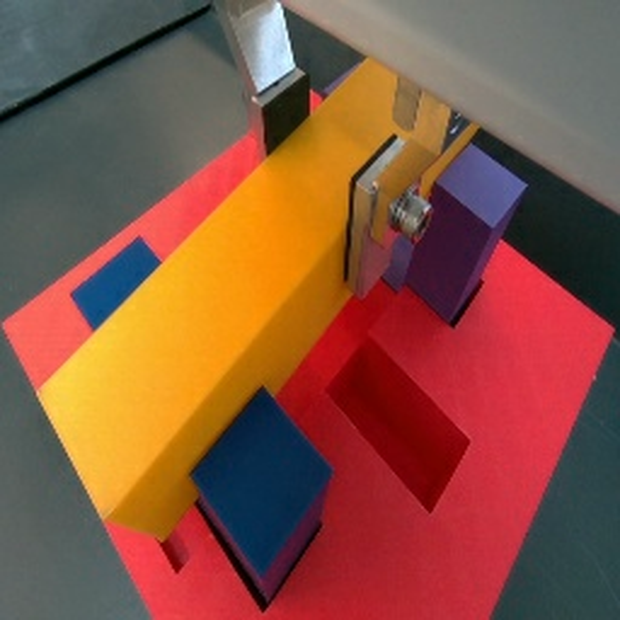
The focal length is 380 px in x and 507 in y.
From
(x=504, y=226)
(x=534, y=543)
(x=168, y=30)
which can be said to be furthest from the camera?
(x=168, y=30)

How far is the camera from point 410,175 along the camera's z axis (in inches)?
4.12

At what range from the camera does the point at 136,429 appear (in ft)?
0.305

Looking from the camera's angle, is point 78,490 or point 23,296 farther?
point 23,296

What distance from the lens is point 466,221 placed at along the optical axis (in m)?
0.164

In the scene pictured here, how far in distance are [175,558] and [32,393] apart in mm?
142

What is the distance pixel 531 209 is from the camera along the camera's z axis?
0.270 m

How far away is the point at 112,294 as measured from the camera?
13.4cm

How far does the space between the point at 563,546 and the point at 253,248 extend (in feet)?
0.700

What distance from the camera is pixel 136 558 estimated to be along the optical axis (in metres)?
0.146

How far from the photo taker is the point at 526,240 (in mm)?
281

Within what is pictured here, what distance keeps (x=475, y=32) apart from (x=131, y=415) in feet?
0.306

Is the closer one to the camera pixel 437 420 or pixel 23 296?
pixel 437 420

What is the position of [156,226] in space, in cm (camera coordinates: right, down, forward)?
(-8.7, -3.7, 22.3)

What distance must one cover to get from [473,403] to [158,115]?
1.069 feet

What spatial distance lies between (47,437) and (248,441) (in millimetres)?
173

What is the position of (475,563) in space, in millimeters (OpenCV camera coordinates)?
(70, 77, 151)

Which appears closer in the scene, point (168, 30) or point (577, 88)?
point (577, 88)

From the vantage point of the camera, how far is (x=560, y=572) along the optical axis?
0.200 metres

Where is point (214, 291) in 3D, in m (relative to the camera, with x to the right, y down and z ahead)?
(-0.025, -0.004, 0.109)

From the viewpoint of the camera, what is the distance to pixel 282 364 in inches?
5.05

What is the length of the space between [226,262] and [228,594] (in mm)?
97

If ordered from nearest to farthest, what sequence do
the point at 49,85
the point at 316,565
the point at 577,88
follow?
1. the point at 577,88
2. the point at 316,565
3. the point at 49,85
